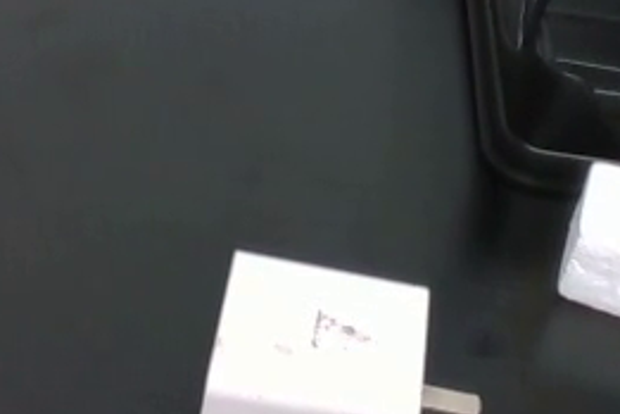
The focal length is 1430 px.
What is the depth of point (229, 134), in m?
0.47
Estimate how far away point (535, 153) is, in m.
0.47
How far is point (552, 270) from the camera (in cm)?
44.4
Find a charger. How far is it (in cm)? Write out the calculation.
Location: (317, 372)
Endpoints: (215, 346), (479, 399)
Span in pixels = sqrt((479 - 215)^2 + (399 - 346)^2) = 269 px
True span ≈ 7.2 cm
Distance from the camera = focal length * true span / span in pixels = 1430 * 7.2 / 269 = 38.3 cm
